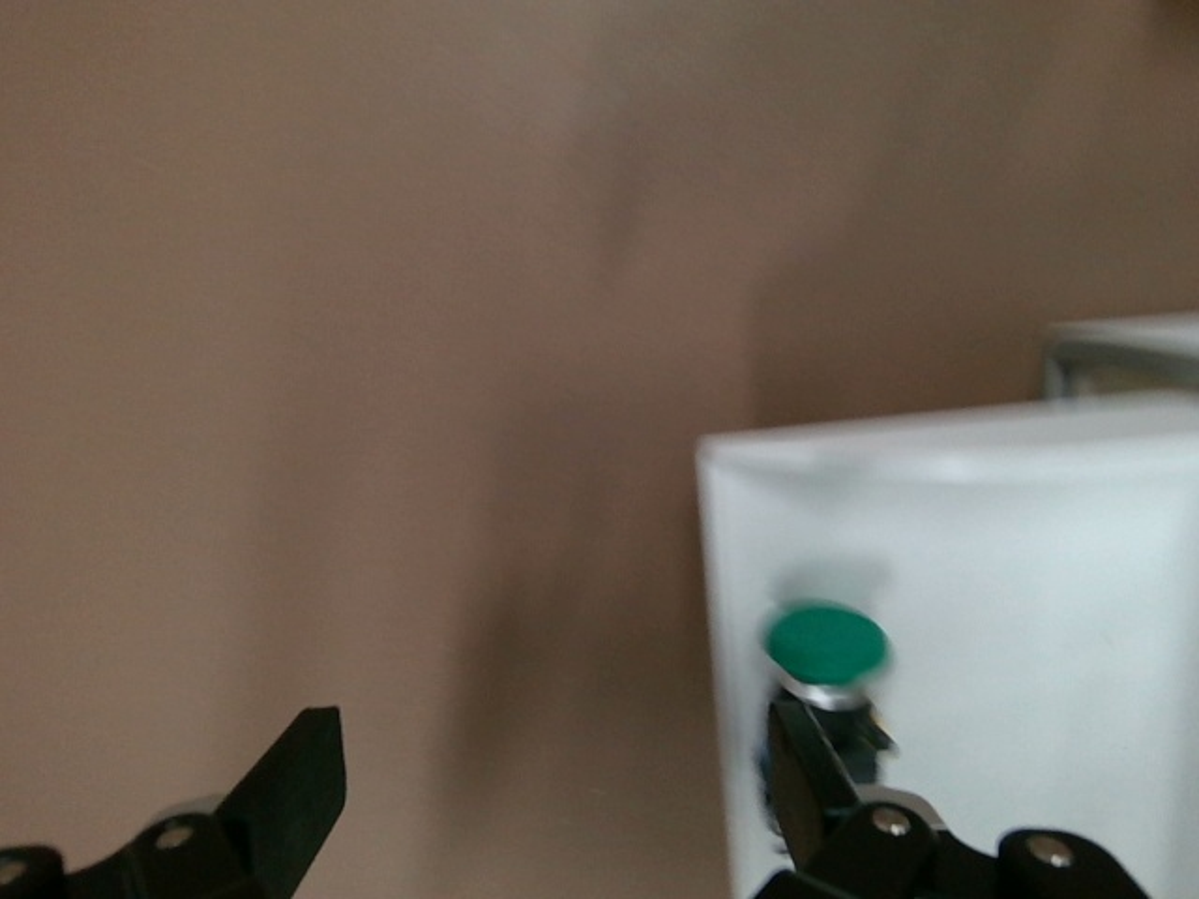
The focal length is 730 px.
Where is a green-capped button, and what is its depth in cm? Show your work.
Position in the image: (827, 645)
Opposite edges: (765, 643), (887, 643)
Size in pixels = 887 - 765 = 122 px
Physical size ≈ 3.8 cm
Distance from the camera = focal length * physical size / size in pixels = 730 * 3.8 / 122 = 22.7 cm
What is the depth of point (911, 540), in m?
0.246
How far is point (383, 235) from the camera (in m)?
0.293
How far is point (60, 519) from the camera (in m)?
0.328
